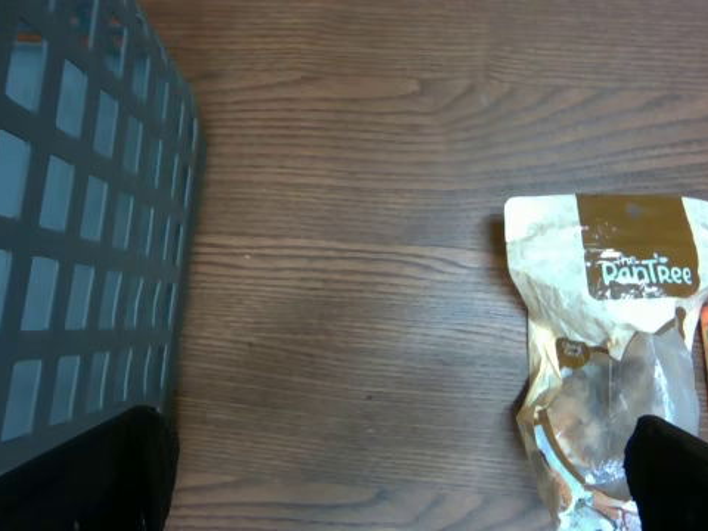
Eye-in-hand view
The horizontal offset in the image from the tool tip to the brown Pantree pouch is 5.0 inches right.
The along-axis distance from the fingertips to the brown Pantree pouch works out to 7.0 inches.
